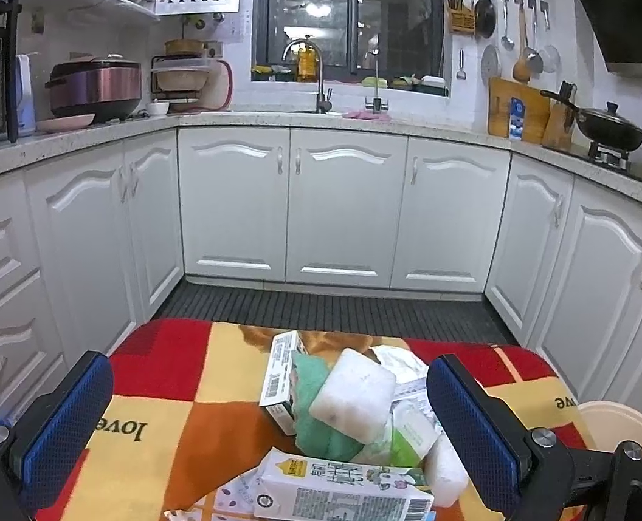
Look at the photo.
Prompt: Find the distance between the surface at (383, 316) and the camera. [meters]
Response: 1.529

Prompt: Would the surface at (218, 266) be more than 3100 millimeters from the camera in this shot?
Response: no

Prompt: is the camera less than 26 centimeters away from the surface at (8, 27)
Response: no

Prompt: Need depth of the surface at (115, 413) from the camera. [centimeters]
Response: 31.9

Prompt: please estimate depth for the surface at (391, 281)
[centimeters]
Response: 162.9

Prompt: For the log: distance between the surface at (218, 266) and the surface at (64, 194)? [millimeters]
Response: 937

